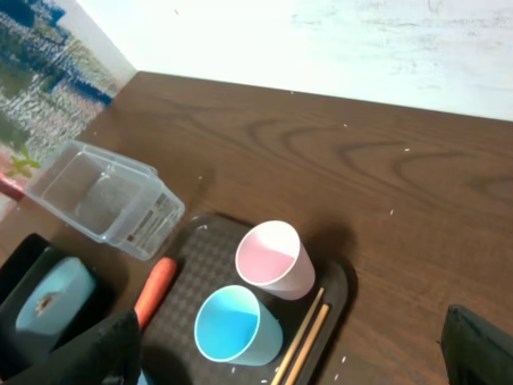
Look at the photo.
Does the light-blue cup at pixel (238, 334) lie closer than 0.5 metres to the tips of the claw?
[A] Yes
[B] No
A
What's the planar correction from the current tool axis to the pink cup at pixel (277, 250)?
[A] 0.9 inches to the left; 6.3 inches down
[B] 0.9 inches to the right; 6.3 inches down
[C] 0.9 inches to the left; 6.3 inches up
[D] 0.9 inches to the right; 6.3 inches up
A
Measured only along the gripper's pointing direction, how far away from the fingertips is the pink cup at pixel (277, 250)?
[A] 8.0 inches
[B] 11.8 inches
B
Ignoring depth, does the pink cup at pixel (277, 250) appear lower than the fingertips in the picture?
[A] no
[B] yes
A
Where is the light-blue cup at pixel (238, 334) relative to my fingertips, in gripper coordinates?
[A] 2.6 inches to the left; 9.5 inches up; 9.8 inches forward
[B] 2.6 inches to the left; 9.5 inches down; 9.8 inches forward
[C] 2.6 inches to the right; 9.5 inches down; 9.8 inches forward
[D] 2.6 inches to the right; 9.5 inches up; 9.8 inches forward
B
